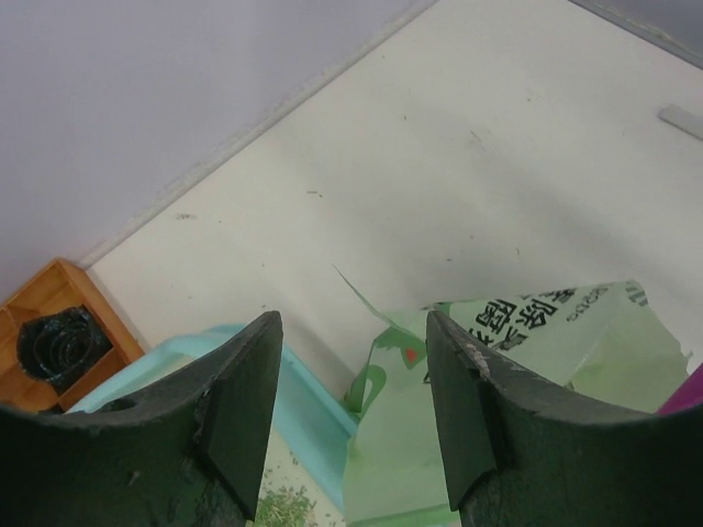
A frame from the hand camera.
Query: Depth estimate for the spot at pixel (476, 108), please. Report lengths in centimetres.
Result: The scene depth at the spot at pixel (476, 108) is 60.2 centimeters.
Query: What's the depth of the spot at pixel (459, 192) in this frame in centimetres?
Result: The scene depth at the spot at pixel (459, 192) is 55.6 centimeters.
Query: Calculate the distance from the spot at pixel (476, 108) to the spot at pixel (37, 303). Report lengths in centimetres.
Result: The estimated distance from the spot at pixel (37, 303) to the spot at pixel (476, 108) is 66.0 centimeters.
